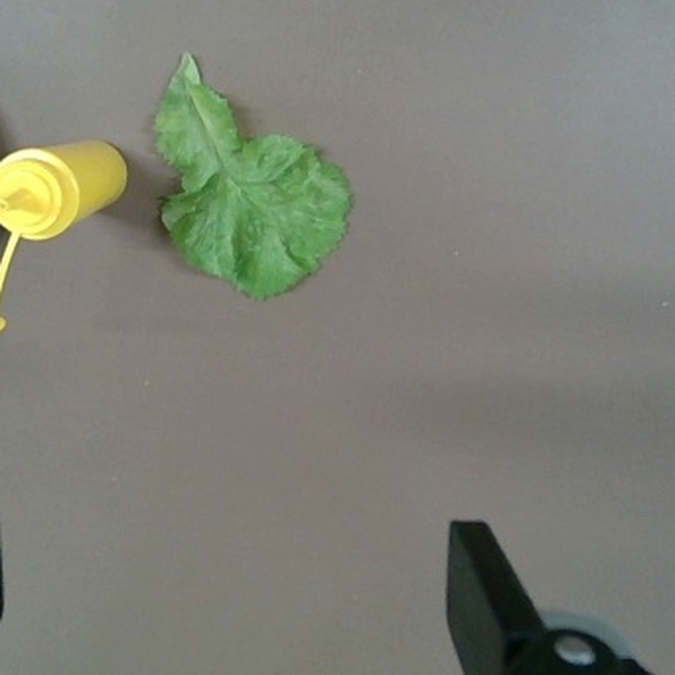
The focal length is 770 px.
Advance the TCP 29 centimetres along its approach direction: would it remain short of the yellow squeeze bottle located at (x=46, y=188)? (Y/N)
N
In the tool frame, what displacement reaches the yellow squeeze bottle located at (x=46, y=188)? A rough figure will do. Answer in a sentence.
Using the gripper's own axes, the move from the fingertips to the yellow squeeze bottle located at (x=46, y=188) is 4 inches to the left, 3 inches up and 9 inches forward.
